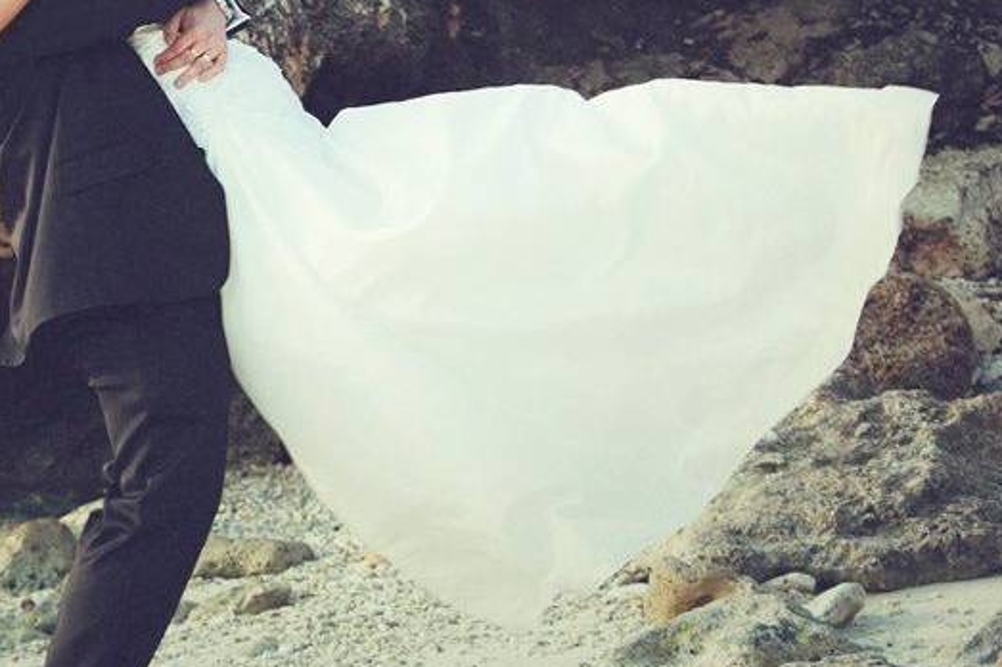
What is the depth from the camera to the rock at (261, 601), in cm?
1218.8
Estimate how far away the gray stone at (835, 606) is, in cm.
1062.7
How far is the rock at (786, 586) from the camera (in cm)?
1101.4
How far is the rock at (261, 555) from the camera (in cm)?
1312.4
